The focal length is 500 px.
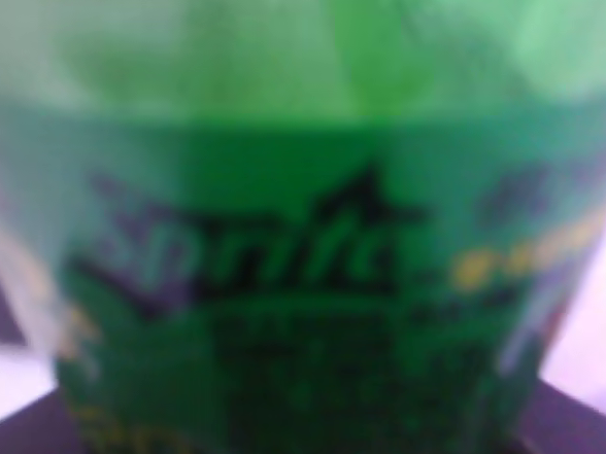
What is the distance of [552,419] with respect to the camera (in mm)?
67

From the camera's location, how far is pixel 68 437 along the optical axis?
64mm

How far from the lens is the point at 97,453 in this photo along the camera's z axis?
0.196ft

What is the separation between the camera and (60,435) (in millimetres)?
64

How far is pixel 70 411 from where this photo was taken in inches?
2.77

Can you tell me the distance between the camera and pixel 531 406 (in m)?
0.07

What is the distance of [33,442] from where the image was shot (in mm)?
63
